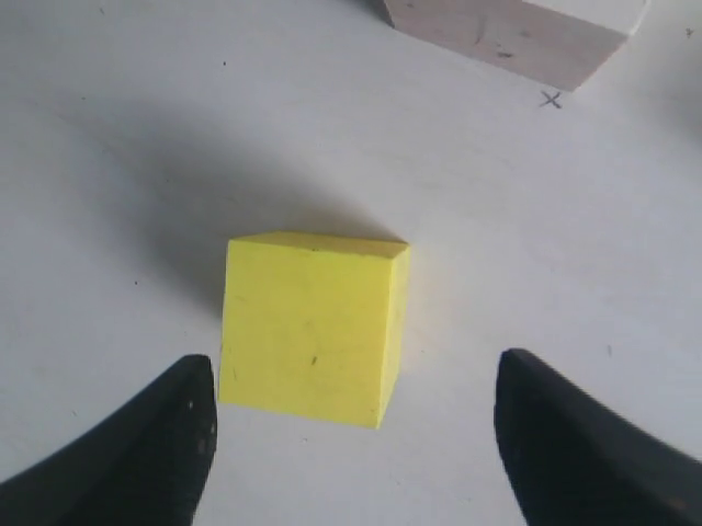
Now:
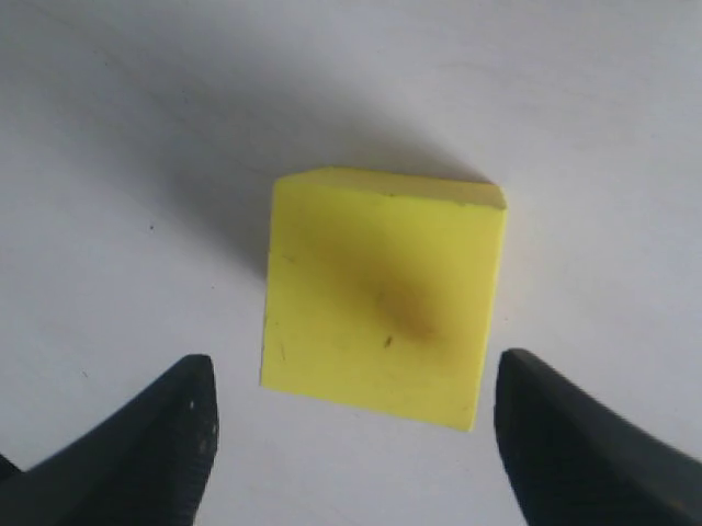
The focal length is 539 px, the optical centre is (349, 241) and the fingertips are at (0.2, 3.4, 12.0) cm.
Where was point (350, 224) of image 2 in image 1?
[284, 271]
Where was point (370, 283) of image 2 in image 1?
[300, 316]
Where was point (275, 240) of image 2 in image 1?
[229, 284]
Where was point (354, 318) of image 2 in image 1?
[288, 343]
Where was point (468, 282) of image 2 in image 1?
[370, 312]
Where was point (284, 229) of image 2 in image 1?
[235, 275]
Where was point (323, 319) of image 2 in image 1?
[265, 345]
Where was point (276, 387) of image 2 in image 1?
[230, 400]
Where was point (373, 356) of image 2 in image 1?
[303, 372]
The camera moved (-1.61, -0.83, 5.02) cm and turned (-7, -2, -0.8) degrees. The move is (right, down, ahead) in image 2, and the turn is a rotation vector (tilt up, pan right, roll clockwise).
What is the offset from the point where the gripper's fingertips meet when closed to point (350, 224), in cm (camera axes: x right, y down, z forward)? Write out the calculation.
Match in image 1: (284, 271)
Lens distortion: small
Corrected for the turn = (284, 271) rotated by (7, 2, 0.8) degrees = (303, 204)
Disparity in x = 303 − 350 = -47 px
Pixels from centre = 303 − 349 = -46 px
Depth = (focal length × move right − pixels from centre × move ahead) ÷ disparity = (539 × (-1.61) − (-46) × 5.02) ÷ (-47) = (-867.79 − (-230.92)) ÷ (-47) = -636.87 ÷ (-47) = 13.6 cm
Right of the camera = (x − centre x) × depth ÷ focal length = (350 − 349) × 13.6 ÷ 539 = 0.0 cm
Down from the camera = (y − centre y) × depth ÷ focal length = (224 − 241) × 13.6 ÷ 539 = -0.4 cm
Offset = (right, down, depth) − fingertips = (0.0, -0.4, 13.6) − (0.2, 3.4, 12.0) = (-0.2, -3.8, 1.6) cm
Between the fingers? no
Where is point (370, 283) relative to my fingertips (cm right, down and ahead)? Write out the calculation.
Match in image 1: (300, 316)
Lens distortion: small
Corrected for the turn = (300, 316) rotated by (7, 2, 0.8) degrees = (319, 249)
Disparity in x = 319 − 370 = -51 px
Pixels from centre = 319 − 349 = -30 px
Depth = (focal length × move right − pixels from centre × move ahead) ÷ disparity = (539 × (-1.61) − (-30) × 5.02) ÷ (-51) = (-867.79 − (-150.6)) ÷ (-51) = -717.19 ÷ (-51) = 14.1 cm
Right of the camera = (x − centre x) × depth ÷ focal length = (370 − 349) × 14.1 ÷ 539 = 0.5 cm
Down from the camera = (y − centre y) × depth ÷ focal length = (283 − 241) × 14.1 ÷ 539 = 1.1 cm
Offset = (right, down, depth) − fingertips = (0.5, 1.1, 14.1) − (0.2, 3.4, 12.0) = (0.3, -2.3, 2.1) cm
Between the fingers? no
